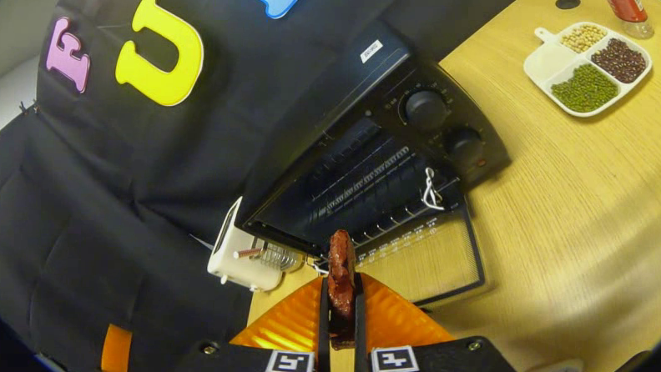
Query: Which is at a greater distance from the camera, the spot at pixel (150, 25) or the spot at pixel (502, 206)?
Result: the spot at pixel (150, 25)
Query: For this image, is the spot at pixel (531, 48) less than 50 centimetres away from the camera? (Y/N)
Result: Y
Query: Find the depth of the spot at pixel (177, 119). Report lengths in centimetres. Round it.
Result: ~67 centimetres
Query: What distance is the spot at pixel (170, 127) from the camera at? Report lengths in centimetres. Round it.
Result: ~69 centimetres
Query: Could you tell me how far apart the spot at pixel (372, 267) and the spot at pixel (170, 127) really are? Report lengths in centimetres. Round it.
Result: ~71 centimetres
